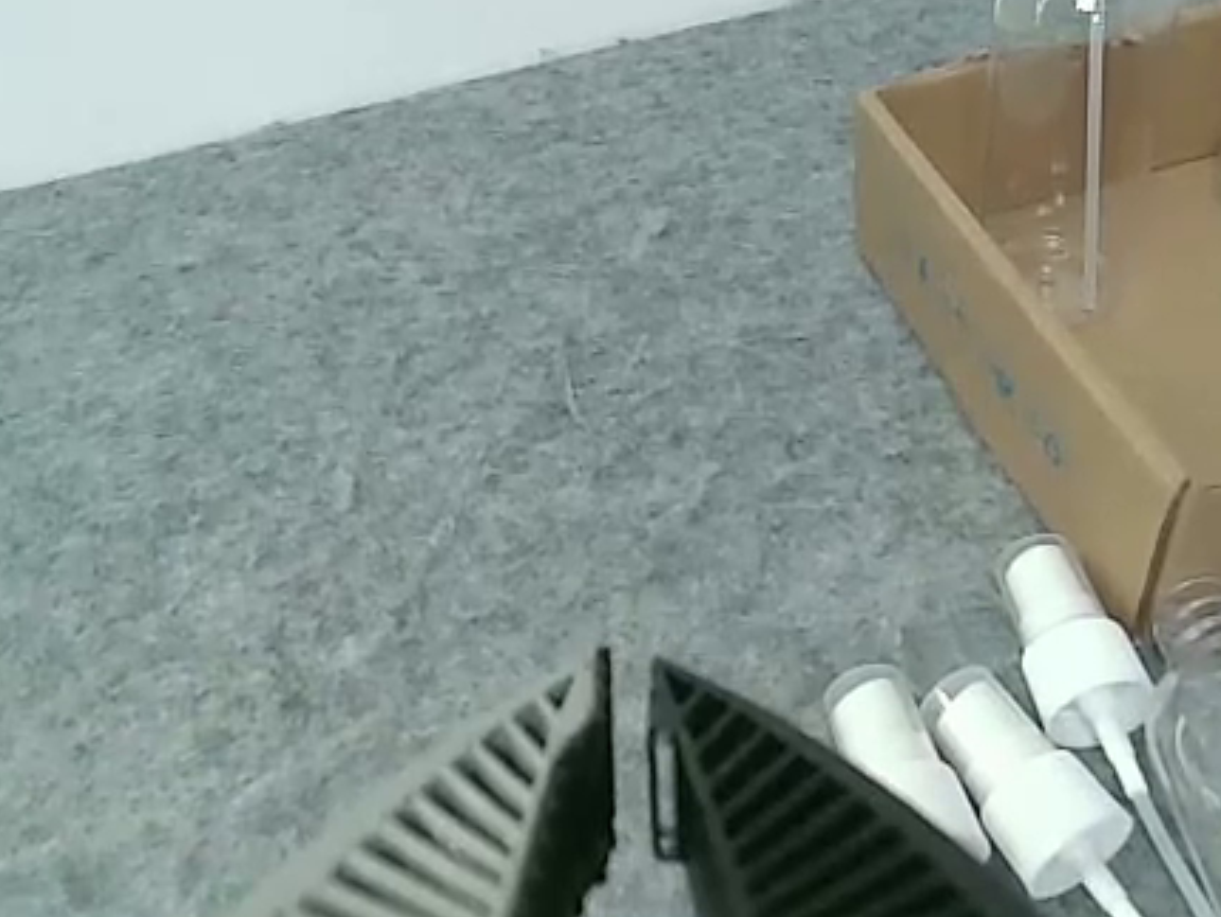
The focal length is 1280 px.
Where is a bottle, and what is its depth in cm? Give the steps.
Location: (1083, 4)
Edges: (995, 32), (1155, 60)
Apparent size = √((1155 - 995)² + (60 - 32)²) = 162 px
Real size ≈ 4.6 cm
Distance = focal length × real size / apparent size = 1280 × 4.6 / 162 = 36.3 cm
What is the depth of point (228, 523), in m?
0.352
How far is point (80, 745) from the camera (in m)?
0.307
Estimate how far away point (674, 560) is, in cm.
33.4
